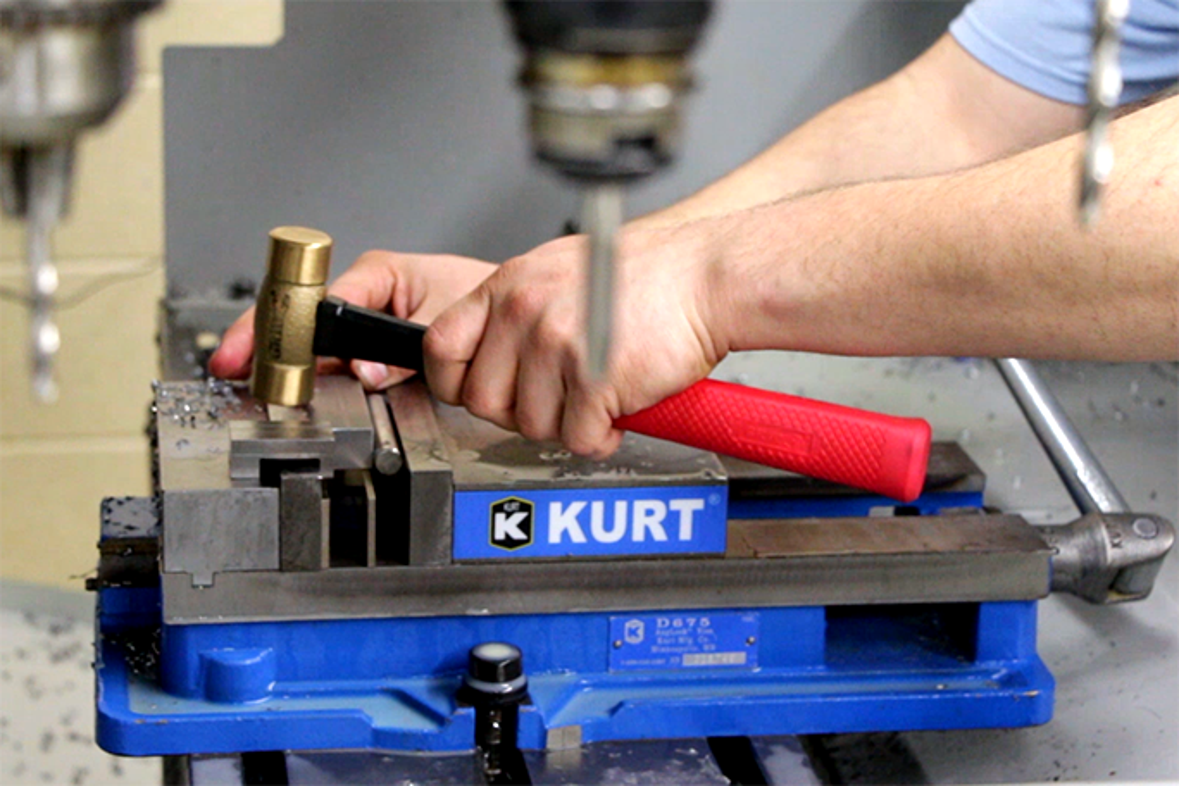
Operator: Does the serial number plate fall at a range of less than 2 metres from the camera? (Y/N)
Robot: Y
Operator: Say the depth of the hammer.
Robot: 1.021 metres
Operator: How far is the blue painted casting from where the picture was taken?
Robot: 0.995 metres
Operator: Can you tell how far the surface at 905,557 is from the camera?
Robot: 1.000 metres
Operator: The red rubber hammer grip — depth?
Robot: 1.010 metres
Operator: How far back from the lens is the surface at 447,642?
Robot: 0.983 metres
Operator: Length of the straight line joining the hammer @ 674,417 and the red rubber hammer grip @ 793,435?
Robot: 0.052 metres
